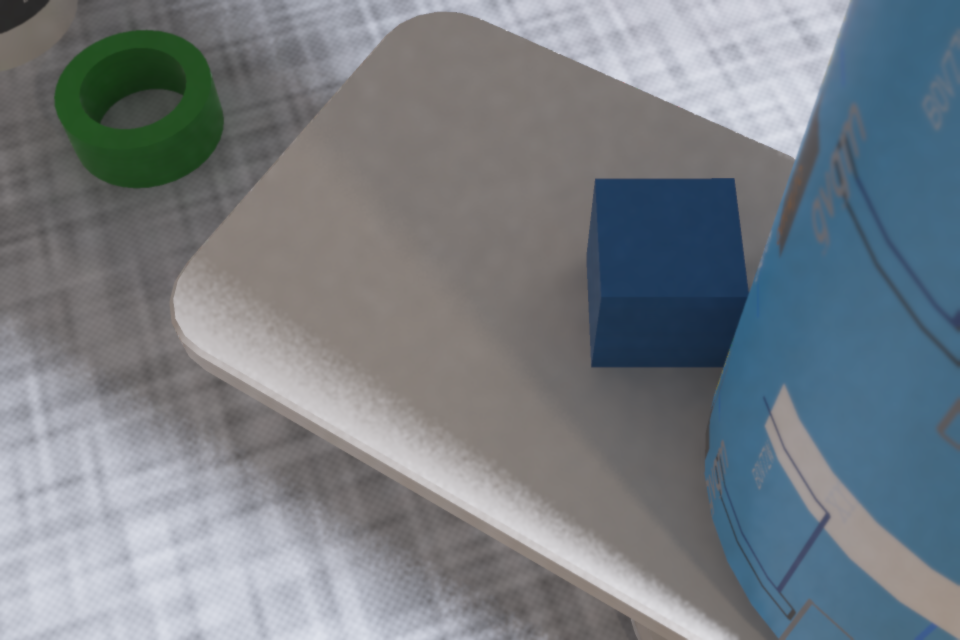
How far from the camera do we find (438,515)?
12.08 inches

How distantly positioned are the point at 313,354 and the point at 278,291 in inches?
0.63

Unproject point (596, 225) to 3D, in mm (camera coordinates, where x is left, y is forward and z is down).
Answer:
(-20, 208, -17)

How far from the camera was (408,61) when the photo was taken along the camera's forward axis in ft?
0.850

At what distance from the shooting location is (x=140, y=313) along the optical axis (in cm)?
33.9

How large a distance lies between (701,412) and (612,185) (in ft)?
0.145

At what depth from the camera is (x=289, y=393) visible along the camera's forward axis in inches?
8.61

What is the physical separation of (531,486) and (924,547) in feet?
0.275

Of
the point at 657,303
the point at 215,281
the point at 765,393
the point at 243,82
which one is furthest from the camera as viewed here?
the point at 243,82

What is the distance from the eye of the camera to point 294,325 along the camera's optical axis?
22.6 centimetres

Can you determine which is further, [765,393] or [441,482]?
[441,482]

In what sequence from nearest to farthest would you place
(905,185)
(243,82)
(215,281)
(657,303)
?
1. (905,185)
2. (657,303)
3. (215,281)
4. (243,82)

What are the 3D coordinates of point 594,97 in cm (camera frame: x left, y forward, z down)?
(-2.4, 25.3, -4.8)

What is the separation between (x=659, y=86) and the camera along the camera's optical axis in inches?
14.91

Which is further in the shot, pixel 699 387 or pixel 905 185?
pixel 699 387

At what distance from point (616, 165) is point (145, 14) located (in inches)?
8.67

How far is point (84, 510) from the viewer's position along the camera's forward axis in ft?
1.014

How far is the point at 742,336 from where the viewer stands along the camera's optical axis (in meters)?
0.174

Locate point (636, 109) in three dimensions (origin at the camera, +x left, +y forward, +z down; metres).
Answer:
(-0.033, 0.251, -0.045)

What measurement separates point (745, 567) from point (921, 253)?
0.090 meters

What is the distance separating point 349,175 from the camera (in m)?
0.244

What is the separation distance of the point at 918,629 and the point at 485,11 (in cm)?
28.8

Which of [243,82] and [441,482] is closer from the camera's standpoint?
[441,482]
